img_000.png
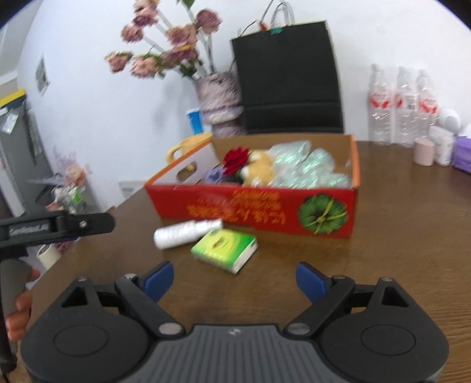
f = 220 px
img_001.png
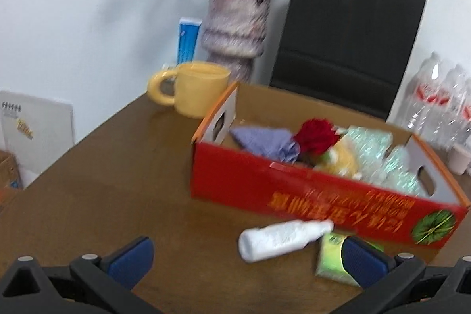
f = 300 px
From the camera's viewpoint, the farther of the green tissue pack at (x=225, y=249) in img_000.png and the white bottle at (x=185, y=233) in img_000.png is the white bottle.
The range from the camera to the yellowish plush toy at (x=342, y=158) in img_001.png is 365 mm.
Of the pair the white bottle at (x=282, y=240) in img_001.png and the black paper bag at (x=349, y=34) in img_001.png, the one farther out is the black paper bag.
